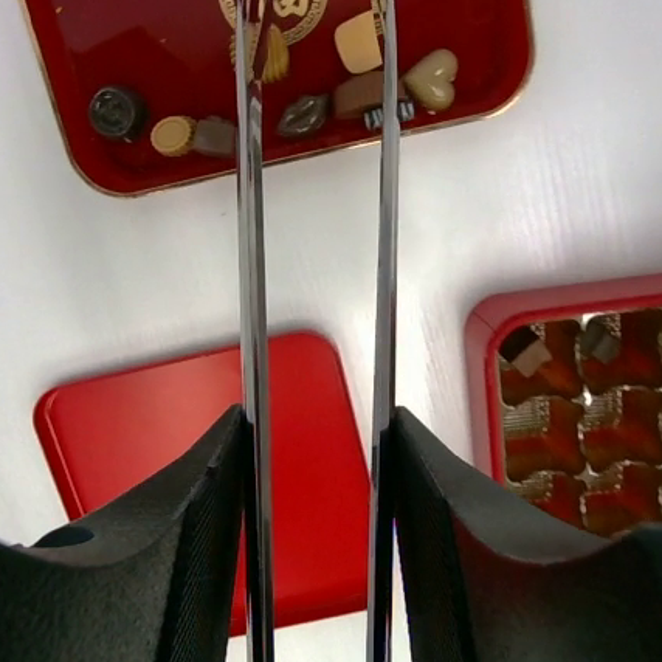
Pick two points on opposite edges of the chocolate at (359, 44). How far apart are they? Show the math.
True size ≈ 2.5 cm
Opposite edges: (351, 19), (368, 69)
Size in the image = √((368 − 351)² + (69 − 19)²) = 53 px
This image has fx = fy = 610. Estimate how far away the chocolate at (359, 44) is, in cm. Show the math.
Distance from the camera = focal length × true size / size in the image = 610 × 2.5 / 53 = 28.8 cm
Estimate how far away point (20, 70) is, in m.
0.317
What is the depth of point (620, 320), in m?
0.328
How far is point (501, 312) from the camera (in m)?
0.306
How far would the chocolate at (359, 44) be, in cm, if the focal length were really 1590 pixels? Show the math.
Distance from the camera = focal length × true size / size in the image = 1590 × 2.5 / 53 = 75.0 cm
